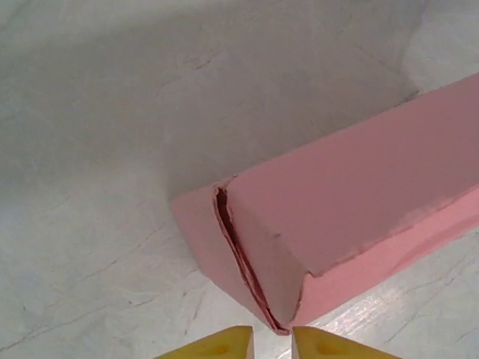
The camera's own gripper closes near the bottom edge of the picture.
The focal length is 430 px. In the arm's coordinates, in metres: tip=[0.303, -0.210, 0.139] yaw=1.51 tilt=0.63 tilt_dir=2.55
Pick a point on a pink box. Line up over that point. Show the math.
Pink box: at (295, 234)
Where the gripper would land: (183, 281)
Gap right in the image ≈ 0.004 m
Gap up in the image ≈ 0.024 m
Image right, in the arm's axes = (cos(yaw), sin(yaw)) = (cos(1.51), sin(1.51)) = (0.061, 0.998)
Image up, in the arm's axes = (-sin(yaw), cos(yaw)) = (-0.998, 0.061)
Move = gap right × image right + gap up × image up = 0.004 × (0.061, 0.998) + 0.024 × (-0.998, 0.061) = (-0.024, 0.005) m
New position = tip + move = (0.303, -0.210) + (-0.024, 0.005) = (0.279, -0.205) m
Distance to move = √((-0.024)² + 0.005²) = 0.025 m
Already lined up (within 0.02 m)? 0.025 ≥ 0.02, so no
